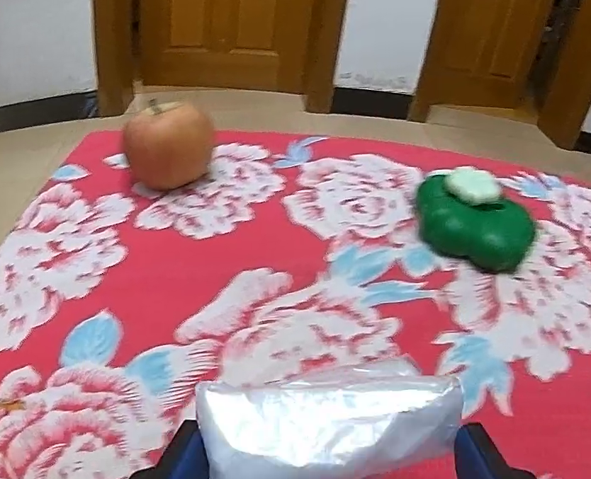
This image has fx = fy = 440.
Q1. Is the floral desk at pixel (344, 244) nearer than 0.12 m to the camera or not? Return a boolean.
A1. False

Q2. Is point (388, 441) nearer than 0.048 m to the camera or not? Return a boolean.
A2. False

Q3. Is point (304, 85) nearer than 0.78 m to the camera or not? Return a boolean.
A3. False

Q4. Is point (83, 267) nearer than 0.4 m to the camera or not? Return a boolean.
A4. True

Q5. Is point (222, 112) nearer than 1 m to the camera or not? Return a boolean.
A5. False

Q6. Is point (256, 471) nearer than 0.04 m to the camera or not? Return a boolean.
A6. False

